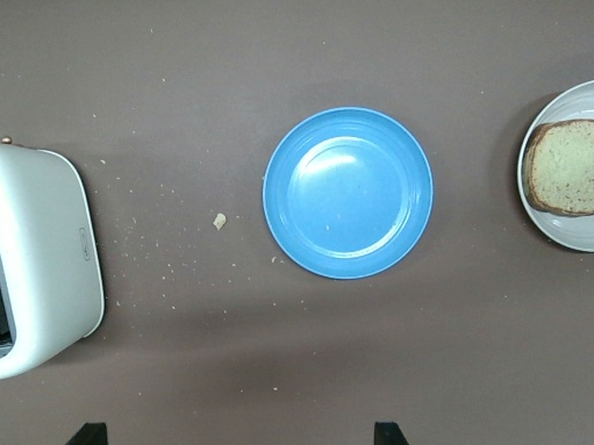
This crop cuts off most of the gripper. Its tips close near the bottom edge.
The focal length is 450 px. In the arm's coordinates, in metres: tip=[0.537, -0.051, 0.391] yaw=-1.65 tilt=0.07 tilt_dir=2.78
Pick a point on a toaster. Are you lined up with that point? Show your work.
Toaster: at (7, 207)
Spot straight below the gripper: (269, 260)
Offset right in the picture ≈ -0.226 m
Offset up in the picture ≈ 0.077 m
Picture right, in the arm's axes = (cos(yaw), sin(yaw)) = (cos(-1.65), sin(-1.65)) = (-0.079, -0.997)
Picture up, in the arm's axes = (-sin(yaw), cos(yaw)) = (0.997, -0.079)
Move = offset right * picture right + offset up * picture up = -0.226 * (-0.079, -0.997) + 0.077 * (0.997, -0.079) = (0.095, 0.219) m
Target = tip + move = (0.537, -0.051) + (0.095, 0.219) = (0.632, 0.168) m
Length of the move = sqrt(0.095^2 + 0.219^2) = 0.239 m
Lined up (within 0.02 m)? 0.239 >= 0.02, so no
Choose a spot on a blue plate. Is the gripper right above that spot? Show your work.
Blue plate: at (349, 178)
Spot straight below the gripper: (269, 260)
Offset right in the picture ≈ 0.097 m
Offset up in the picture ≈ 0.099 m
Picture right, in the arm's axes = (cos(yaw), sin(yaw)) = (cos(-1.65), sin(-1.65)) = (-0.079, -0.997)
Picture up, in the arm's axes = (-sin(yaw), cos(yaw)) = (0.997, -0.079)
Move = offset right * picture right + offset up * picture up = 0.097 * (-0.079, -0.997) + 0.099 * (0.997, -0.079) = (0.091, -0.105) m
Target = tip + move = (0.537, -0.051) + (0.091, -0.105) = (0.628, -0.156) m
Length of the move = sqrt(0.091^2 + (-0.105)^2) = 0.139 m
Lined up (within 0.02 m)? 0.139 >= 0.02, so no
